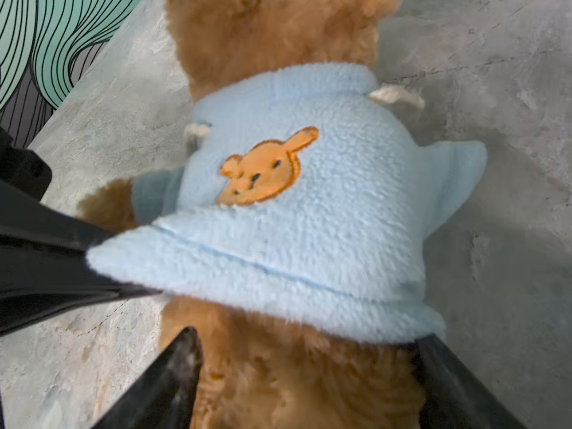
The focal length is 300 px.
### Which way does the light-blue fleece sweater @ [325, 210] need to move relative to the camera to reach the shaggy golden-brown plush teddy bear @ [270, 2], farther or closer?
Farther

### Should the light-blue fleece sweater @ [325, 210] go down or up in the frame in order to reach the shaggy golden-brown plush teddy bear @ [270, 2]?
Up

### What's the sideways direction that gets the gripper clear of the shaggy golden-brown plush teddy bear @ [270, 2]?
Right

